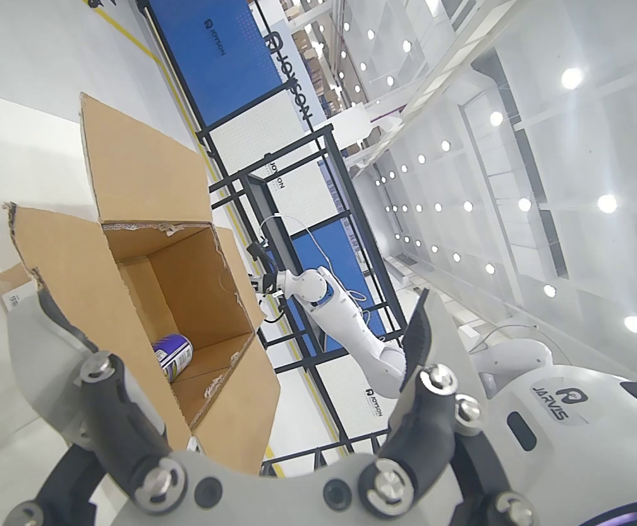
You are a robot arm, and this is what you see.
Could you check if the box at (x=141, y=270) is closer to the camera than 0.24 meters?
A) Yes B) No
B
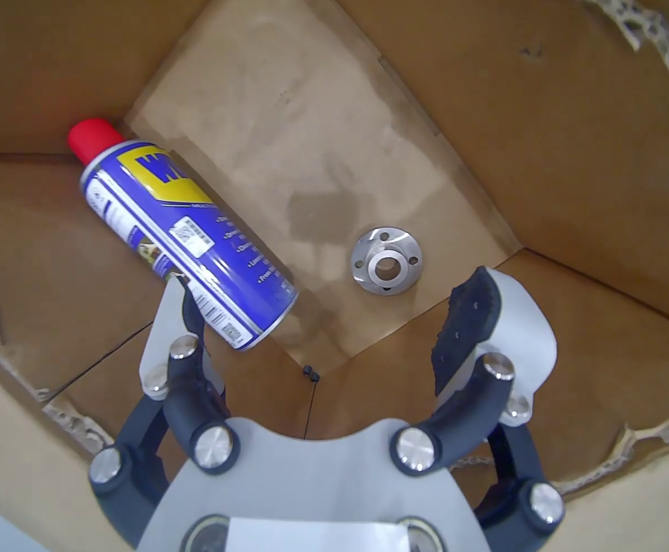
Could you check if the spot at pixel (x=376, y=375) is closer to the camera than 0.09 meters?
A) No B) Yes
A
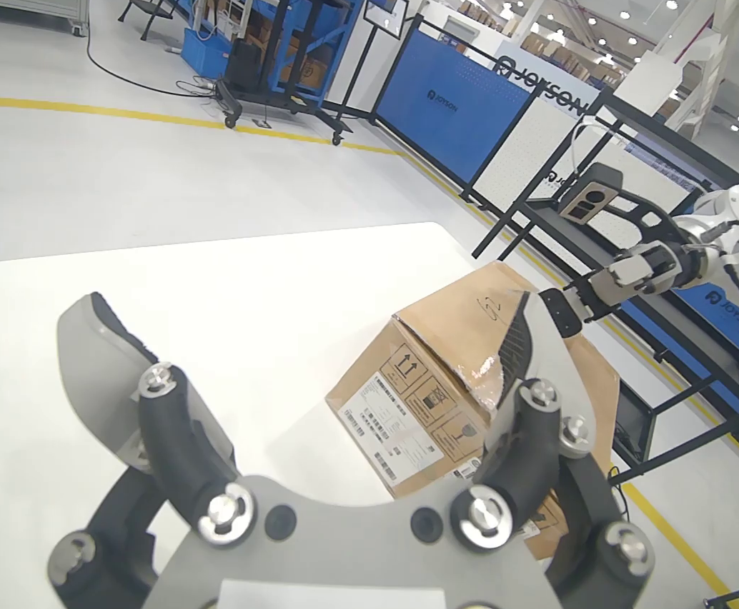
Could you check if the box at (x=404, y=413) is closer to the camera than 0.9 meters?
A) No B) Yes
B
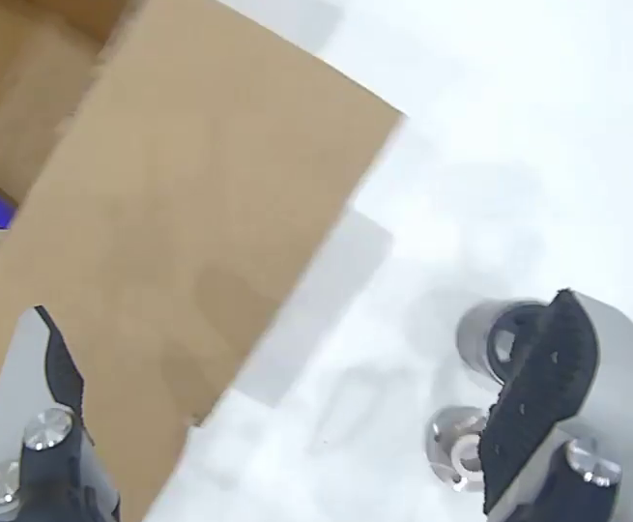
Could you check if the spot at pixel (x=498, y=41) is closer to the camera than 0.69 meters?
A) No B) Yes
B
